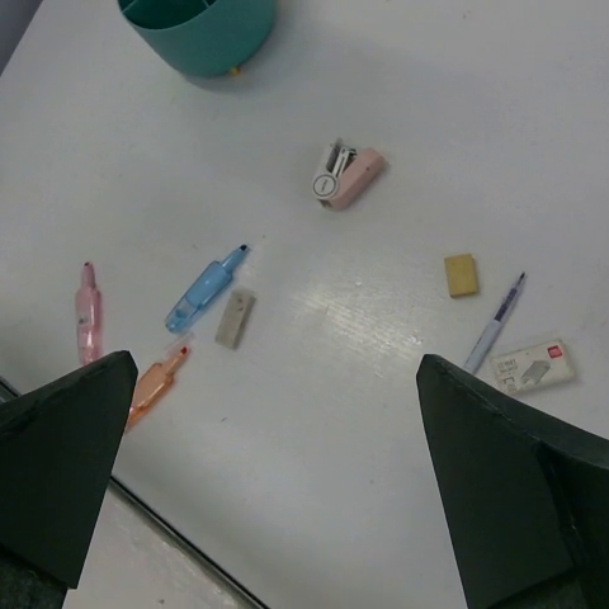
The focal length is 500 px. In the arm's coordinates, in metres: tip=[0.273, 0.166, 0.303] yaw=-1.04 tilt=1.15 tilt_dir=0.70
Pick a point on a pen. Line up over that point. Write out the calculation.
Pen: pixel (489, 336)
Spot straight below the gripper: (410, 405)
Offset right in the picture ≈ 0.066 m
Offset up in the picture ≈ 0.053 m
Picture right, in the arm's axes = (cos(yaw), sin(yaw)) = (cos(-1.04), sin(-1.04)) = (0.506, -0.862)
Picture up, in the arm's axes = (-sin(yaw), cos(yaw)) = (0.862, 0.506)
Move = offset right × picture right + offset up × picture up = 0.066 × (0.506, -0.862) + 0.053 × (0.862, 0.506) = (0.079, -0.030) m
Target = tip + move = (0.273, 0.166) + (0.079, -0.030) = (0.352, 0.136) m
Length of the move = √(0.079² + (-0.030)²) = 0.085 m
Lined up before the move (within 0.02 m)? 0.085 ≥ 0.02, so no
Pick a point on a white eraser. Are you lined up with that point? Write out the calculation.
White eraser: pixel (537, 367)
Spot straight below the gripper: (410, 405)
Offset right in the picture ≈ 0.097 m
Offset up in the picture ≈ 0.027 m
Picture right, in the arm's axes = (cos(yaw), sin(yaw)) = (cos(-1.04), sin(-1.04)) = (0.506, -0.862)
Picture up, in the arm's axes = (-sin(yaw), cos(yaw)) = (0.862, 0.506)
Move = offset right × picture right + offset up × picture up = 0.097 × (0.506, -0.862) + 0.027 × (0.862, 0.506) = (0.072, -0.070) m
Target = tip + move = (0.273, 0.166) + (0.072, -0.070) = (0.345, 0.096) m
Length of the move = √(0.072² + (-0.070)²) = 0.100 m
Lined up (within 0.02 m)? 0.100 ≥ 0.02, so no
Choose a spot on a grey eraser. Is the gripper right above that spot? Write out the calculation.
Grey eraser: pixel (240, 303)
Spot straight below the gripper: (410, 405)
Offset right in the picture ≈ -0.152 m
Offset up in the picture ≈ 0.097 m
Picture right, in the arm's axes = (cos(yaw), sin(yaw)) = (cos(-1.04), sin(-1.04)) = (0.506, -0.862)
Picture up, in the arm's axes = (-sin(yaw), cos(yaw)) = (0.862, 0.506)
Move = offset right × picture right + offset up × picture up = -0.152 × (0.506, -0.862) + 0.097 × (0.862, 0.506) = (0.007, 0.180) m
Target = tip + move = (0.273, 0.166) + (0.007, 0.180) = (0.280, 0.346) m
Length of the move = √(0.007² + 0.180²) = 0.180 m
Lined up (within 0.02 m)? 0.180 ≥ 0.02, so no
